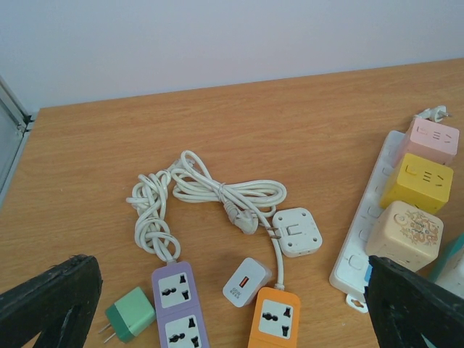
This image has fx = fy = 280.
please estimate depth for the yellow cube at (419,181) The camera is 13.7 in from the yellow cube at (419,181).
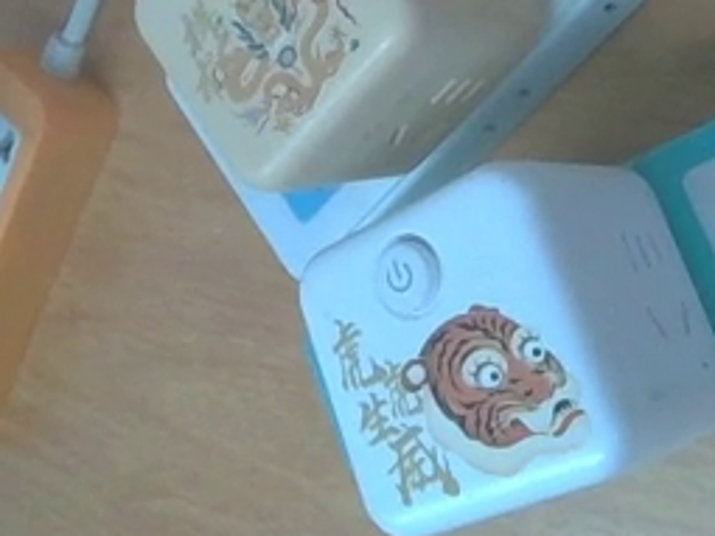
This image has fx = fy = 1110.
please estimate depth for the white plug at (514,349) The camera is 7.3 in from the white plug at (514,349).
